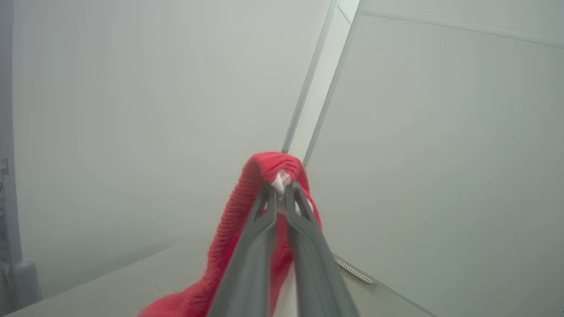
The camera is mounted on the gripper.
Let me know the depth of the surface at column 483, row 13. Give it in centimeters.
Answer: Approx. 66.5 cm
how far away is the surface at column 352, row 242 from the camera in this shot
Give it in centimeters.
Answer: Approx. 85.8 cm
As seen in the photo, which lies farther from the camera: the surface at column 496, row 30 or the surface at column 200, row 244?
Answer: The surface at column 496, row 30
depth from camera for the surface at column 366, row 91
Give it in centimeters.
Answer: Approx. 82.5 cm
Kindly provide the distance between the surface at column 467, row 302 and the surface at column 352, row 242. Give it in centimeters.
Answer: Approx. 41.5 cm
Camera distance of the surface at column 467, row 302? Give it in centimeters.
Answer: Approx. 69.3 cm
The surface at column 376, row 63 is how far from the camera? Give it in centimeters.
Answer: Approx. 80.5 cm
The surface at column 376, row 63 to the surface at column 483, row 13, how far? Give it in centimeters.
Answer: Approx. 33.6 cm
